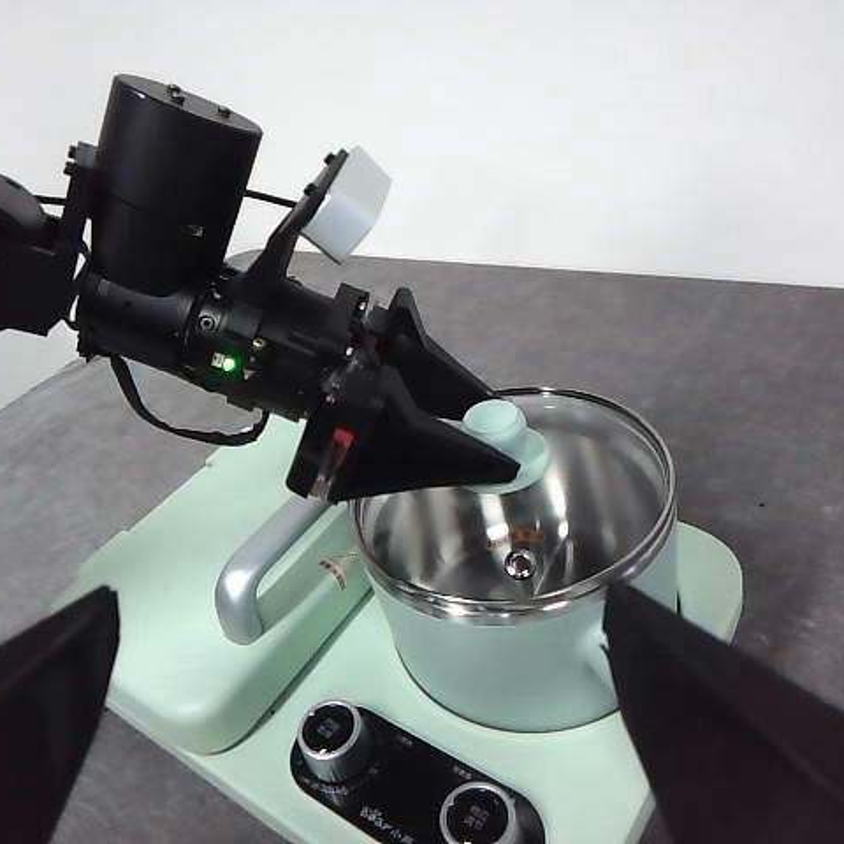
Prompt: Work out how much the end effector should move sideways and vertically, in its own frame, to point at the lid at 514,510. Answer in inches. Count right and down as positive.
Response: (3.2, 4.8)

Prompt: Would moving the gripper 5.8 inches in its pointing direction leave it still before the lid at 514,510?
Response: yes

